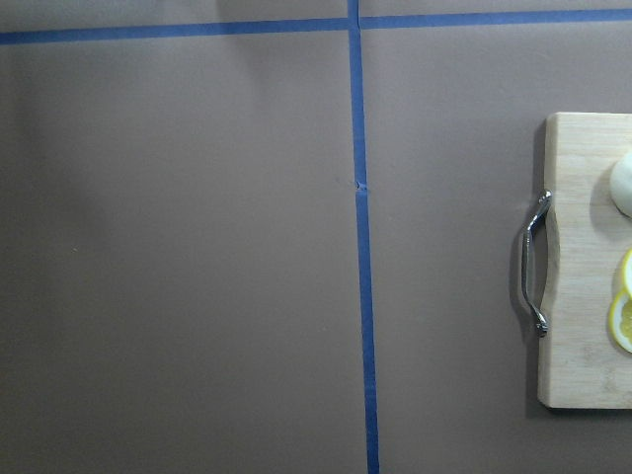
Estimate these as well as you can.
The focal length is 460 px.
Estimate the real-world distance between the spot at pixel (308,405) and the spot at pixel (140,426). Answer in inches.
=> 6 inches
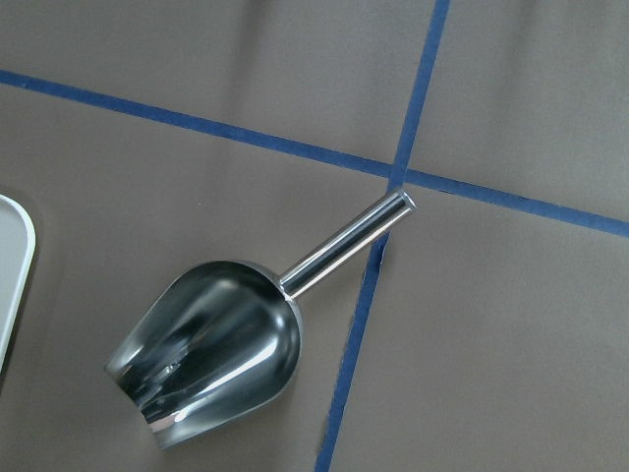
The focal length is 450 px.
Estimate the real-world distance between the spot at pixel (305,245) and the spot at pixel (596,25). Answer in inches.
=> 10 inches
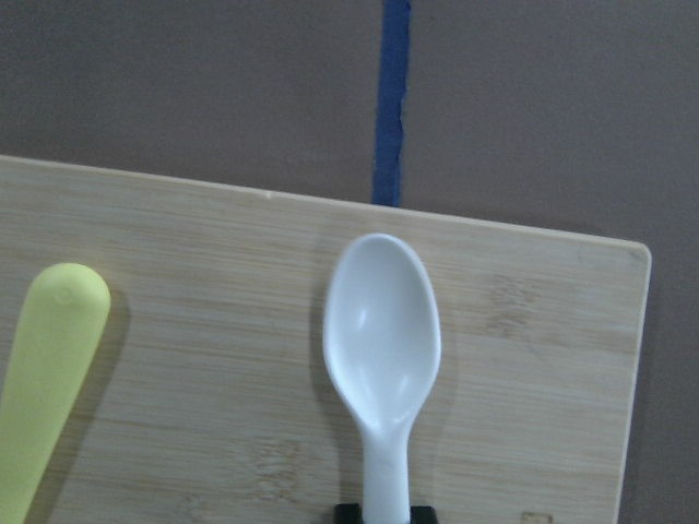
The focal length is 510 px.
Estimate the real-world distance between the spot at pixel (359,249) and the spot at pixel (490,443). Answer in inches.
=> 3 inches
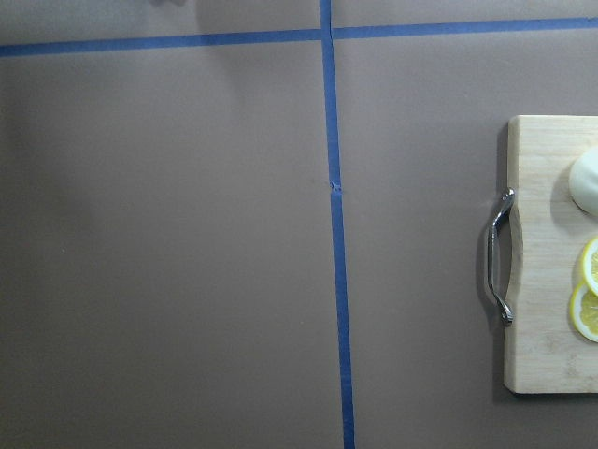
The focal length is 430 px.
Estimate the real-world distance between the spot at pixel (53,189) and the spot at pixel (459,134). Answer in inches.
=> 14 inches
